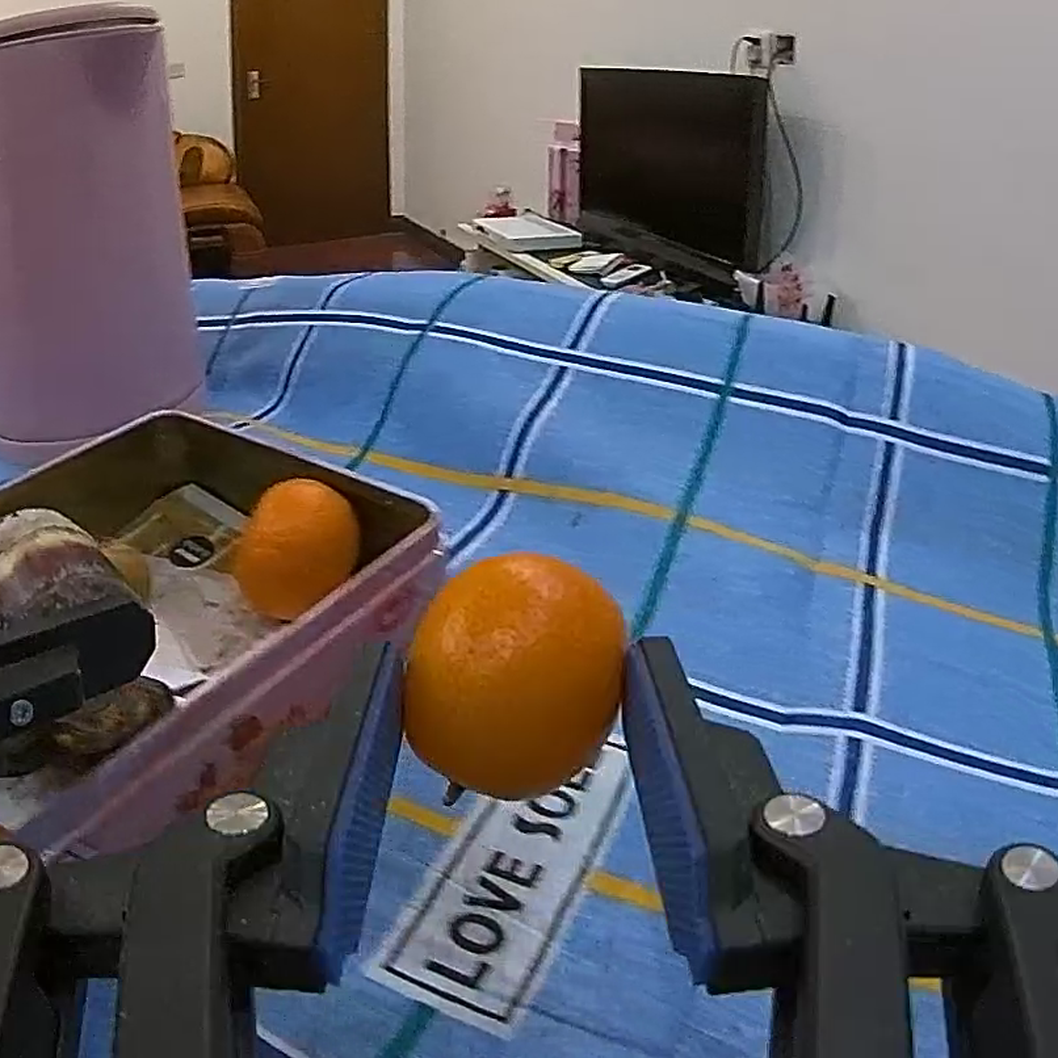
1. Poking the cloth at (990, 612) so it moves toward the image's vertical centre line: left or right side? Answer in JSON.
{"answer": "right"}
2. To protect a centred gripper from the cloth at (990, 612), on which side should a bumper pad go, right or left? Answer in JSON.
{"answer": "right"}
